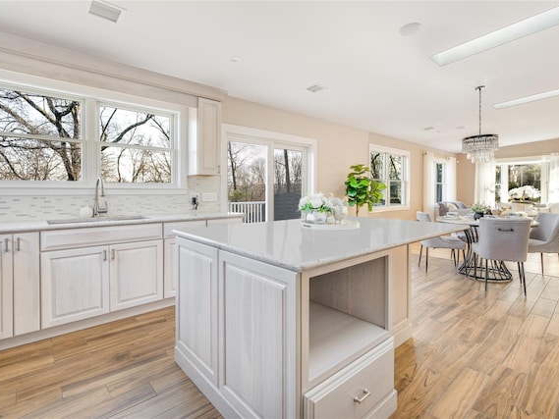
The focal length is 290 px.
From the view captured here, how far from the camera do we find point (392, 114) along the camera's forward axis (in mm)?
4923

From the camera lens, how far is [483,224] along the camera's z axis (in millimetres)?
3217

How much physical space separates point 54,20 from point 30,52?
487 millimetres

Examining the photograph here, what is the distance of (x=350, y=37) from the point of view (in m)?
2.53

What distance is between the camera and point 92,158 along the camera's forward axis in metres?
3.05

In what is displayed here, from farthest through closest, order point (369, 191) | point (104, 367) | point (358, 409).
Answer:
point (369, 191), point (104, 367), point (358, 409)

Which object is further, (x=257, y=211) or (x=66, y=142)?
(x=257, y=211)

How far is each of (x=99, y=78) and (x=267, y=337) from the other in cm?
304

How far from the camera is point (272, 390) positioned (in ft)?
3.87

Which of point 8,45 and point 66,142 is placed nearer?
point 8,45

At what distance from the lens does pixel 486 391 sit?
1.63 m

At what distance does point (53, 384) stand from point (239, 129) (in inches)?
129

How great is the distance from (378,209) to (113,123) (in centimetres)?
538

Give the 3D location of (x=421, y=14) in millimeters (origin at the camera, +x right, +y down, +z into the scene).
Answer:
(1113, -1522, 2185)

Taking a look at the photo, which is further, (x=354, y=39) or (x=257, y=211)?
(x=257, y=211)

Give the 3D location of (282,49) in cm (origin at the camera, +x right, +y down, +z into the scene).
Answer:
(3, -154, 276)

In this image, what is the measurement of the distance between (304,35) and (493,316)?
3097 millimetres

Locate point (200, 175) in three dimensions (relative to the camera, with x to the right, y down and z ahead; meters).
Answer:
(-0.97, -0.43, 3.60)

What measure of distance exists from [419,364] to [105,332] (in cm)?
249

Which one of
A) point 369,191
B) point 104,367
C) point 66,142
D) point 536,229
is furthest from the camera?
point 369,191

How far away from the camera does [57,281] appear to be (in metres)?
2.38

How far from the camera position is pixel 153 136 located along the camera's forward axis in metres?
3.52

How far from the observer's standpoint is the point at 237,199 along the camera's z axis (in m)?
4.27
